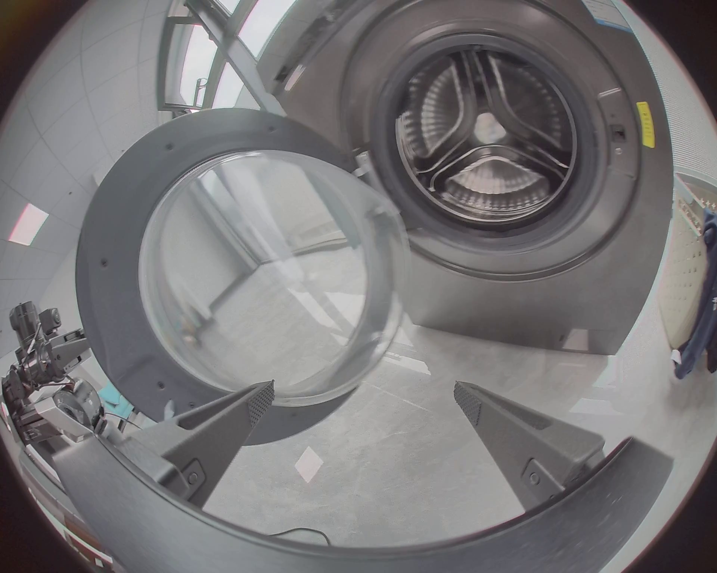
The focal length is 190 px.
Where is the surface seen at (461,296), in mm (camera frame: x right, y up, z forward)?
(230, -22, 408)

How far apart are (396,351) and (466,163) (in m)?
0.60

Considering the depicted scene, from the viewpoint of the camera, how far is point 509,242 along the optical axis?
0.26m

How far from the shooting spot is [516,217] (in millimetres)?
279

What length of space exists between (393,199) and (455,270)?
0.610ft

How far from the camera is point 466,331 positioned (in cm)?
48.7

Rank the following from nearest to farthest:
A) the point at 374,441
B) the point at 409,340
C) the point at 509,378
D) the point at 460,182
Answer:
the point at 509,378 < the point at 374,441 < the point at 460,182 < the point at 409,340

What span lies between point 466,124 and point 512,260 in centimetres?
36.3

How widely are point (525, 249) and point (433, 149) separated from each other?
0.41m

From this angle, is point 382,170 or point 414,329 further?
point 414,329

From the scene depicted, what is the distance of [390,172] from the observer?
29.9 centimetres

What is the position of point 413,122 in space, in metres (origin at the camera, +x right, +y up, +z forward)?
(0.159, 0.477, 0.451)

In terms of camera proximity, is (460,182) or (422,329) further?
(422,329)

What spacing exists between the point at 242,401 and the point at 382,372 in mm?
571

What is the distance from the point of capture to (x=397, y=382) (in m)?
0.53

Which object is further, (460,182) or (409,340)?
(409,340)

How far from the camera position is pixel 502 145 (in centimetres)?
34.4

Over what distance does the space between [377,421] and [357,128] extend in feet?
2.17

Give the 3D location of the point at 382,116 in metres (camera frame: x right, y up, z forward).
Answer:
(0.035, 0.251, 0.230)

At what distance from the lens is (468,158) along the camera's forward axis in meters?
0.42

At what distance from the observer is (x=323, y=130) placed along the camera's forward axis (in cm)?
29.5

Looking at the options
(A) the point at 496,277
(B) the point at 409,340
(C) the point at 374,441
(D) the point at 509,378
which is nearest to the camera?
(A) the point at 496,277

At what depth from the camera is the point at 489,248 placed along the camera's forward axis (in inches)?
11.24
